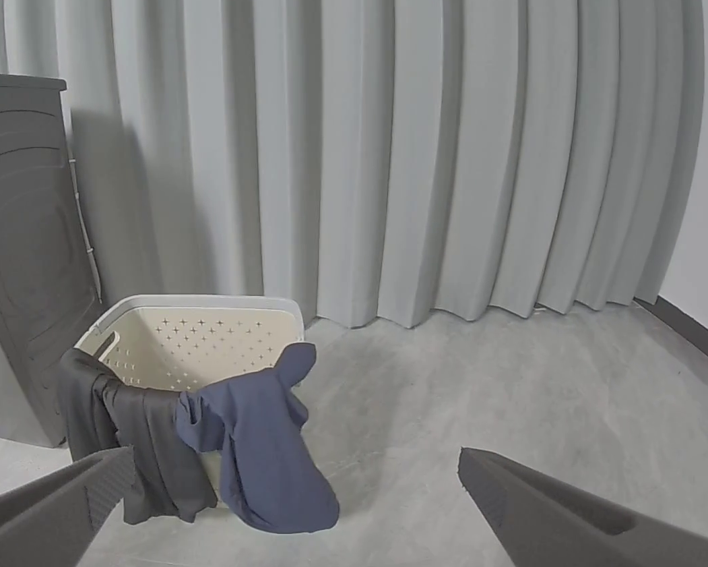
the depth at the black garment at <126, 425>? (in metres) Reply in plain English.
The black garment at <126, 425> sits about 0.427 m away.
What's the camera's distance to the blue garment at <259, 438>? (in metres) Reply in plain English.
About 0.438 m from the camera.
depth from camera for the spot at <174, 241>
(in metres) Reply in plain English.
Looks like 0.999 m.
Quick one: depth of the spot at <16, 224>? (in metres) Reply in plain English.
Around 0.507 m.
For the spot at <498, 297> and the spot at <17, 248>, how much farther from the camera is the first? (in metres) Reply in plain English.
Around 0.847 m, I think.
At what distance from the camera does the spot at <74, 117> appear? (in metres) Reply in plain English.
About 0.741 m from the camera.
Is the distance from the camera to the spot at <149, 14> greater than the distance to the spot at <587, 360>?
No
